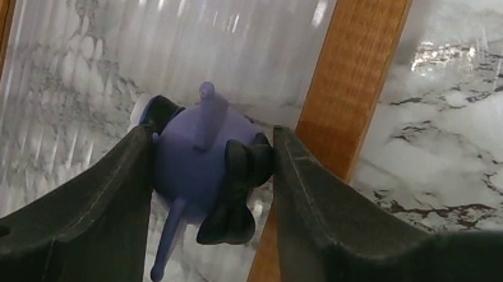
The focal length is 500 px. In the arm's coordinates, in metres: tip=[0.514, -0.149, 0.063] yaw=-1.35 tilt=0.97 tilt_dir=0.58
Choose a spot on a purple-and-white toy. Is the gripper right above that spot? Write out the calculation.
Purple-and-white toy: pixel (213, 155)
Spot straight below the gripper: (214, 140)
Error right in the picture ≈ 0.006 m
Error up in the picture ≈ -0.002 m
Picture right, in the arm's axes = (cos(yaw), sin(yaw)) = (cos(-1.35), sin(-1.35)) = (0.219, -0.976)
Picture up, in the arm's axes = (-sin(yaw), cos(yaw)) = (0.976, 0.219)
Move = error right · picture right + error up · picture up = 0.006 · (0.219, -0.976) + (-0.002) · (0.976, 0.219) = (-0.001, -0.006) m
Goal = tip + move = (0.514, -0.149) + (-0.001, -0.006) = (0.513, -0.155) m
Distance to move = √((-0.001)² + (-0.006)²) = 0.006 m
Lined up (within 0.02 m)? 0.006 < 0.02, so yes
